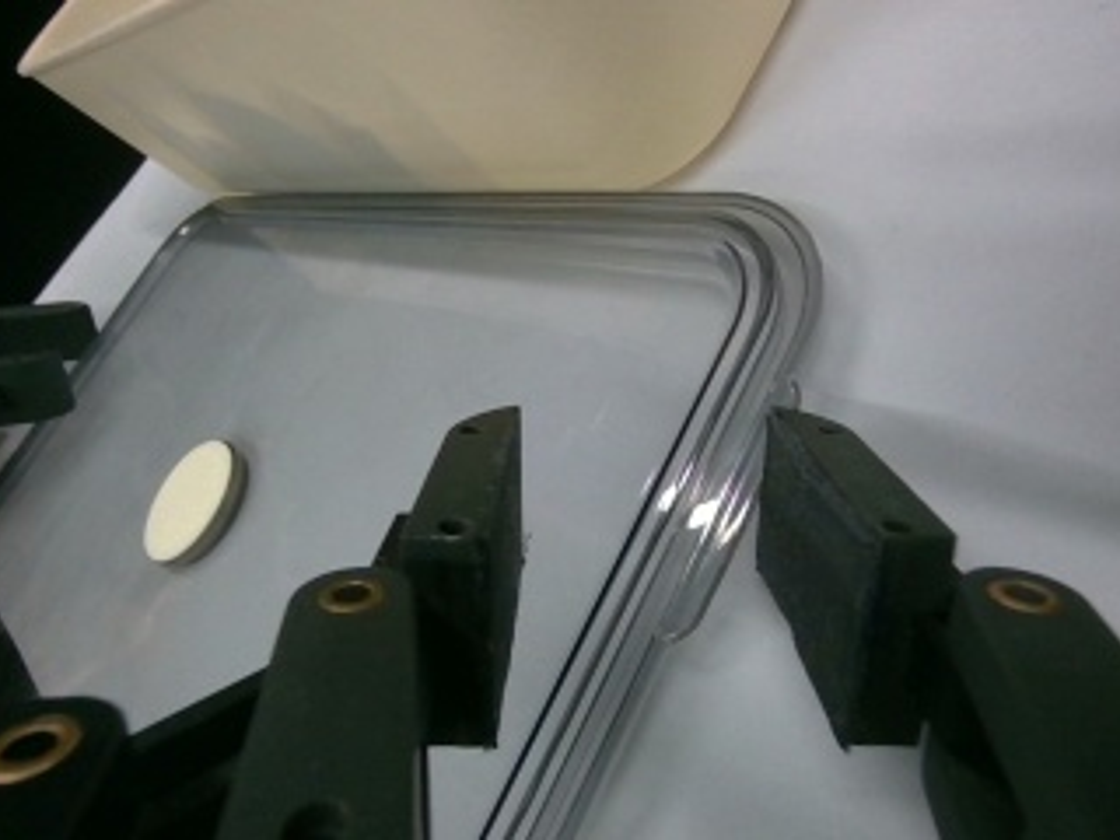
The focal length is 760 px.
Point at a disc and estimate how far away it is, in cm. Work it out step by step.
Pixel: (194, 502)
Edge pixels: (156, 562), (233, 445)
Size in the image = sqrt((233 - 156)^2 + (562 - 445)^2) = 140 px
True size: about 3.6 cm
Depth = focal length * true size / size in the image = 760 * 3.6 / 140 = 19.5 cm
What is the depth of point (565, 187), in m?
0.173
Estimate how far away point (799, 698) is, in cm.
10.0
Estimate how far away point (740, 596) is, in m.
0.112
